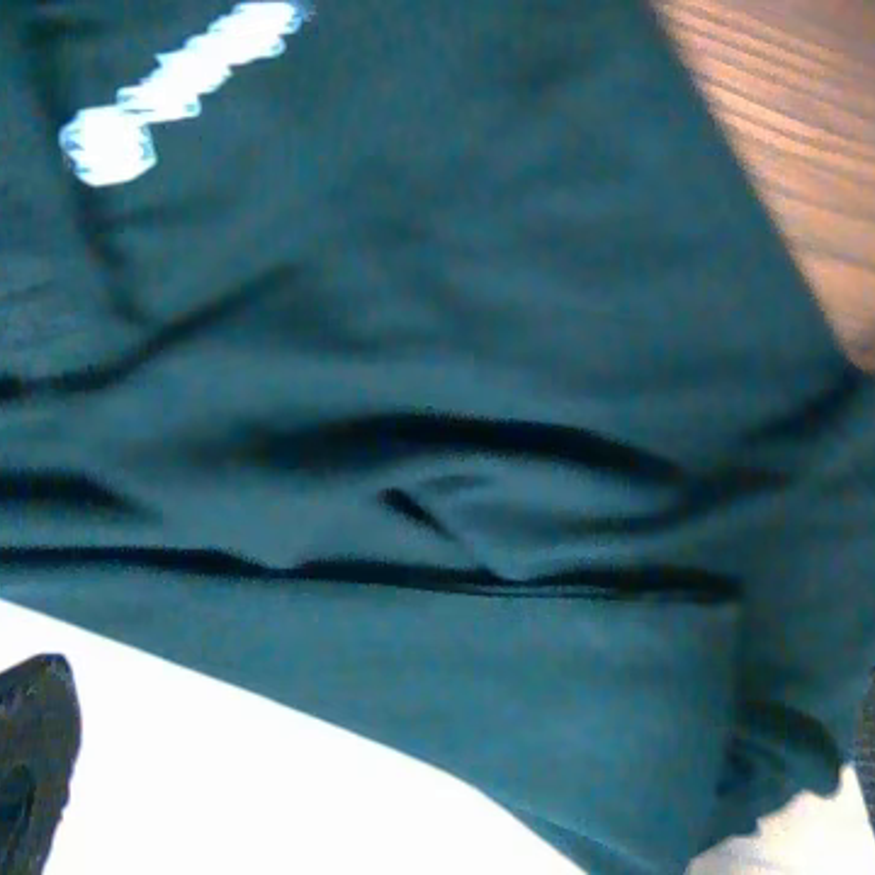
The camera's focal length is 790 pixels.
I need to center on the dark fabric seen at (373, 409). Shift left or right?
Left.
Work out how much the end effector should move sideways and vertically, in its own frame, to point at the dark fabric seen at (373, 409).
Left by 0.036 m, down by 0.042 m.
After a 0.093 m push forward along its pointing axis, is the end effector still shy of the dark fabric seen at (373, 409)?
Yes.
